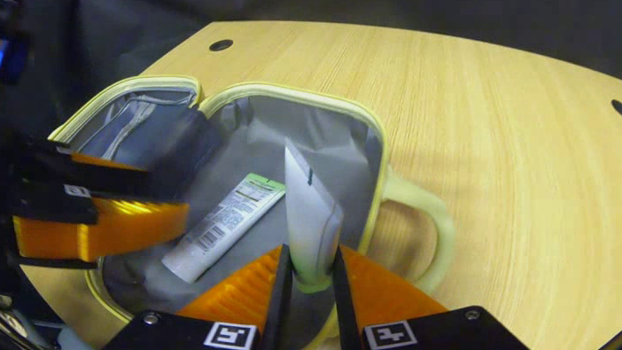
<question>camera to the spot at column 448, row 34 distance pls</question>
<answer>43.5 centimeters</answer>
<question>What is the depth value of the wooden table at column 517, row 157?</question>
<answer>27.8 centimeters</answer>
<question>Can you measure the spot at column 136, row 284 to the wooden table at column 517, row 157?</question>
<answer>44.2 centimeters</answer>
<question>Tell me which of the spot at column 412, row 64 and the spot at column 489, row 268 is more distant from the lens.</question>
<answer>the spot at column 412, row 64</answer>
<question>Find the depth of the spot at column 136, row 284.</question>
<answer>21.7 centimeters</answer>
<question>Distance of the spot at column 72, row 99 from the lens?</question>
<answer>65.7 centimeters</answer>
